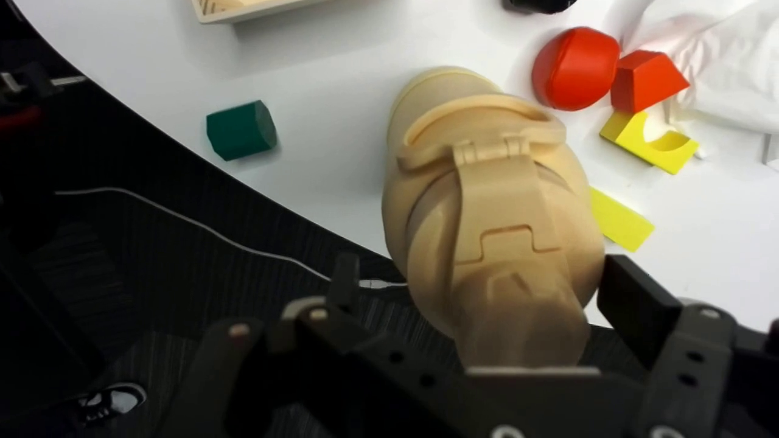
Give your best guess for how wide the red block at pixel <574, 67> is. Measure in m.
0.059 m
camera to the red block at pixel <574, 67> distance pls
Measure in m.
0.310 m
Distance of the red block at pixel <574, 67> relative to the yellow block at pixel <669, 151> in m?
0.110 m
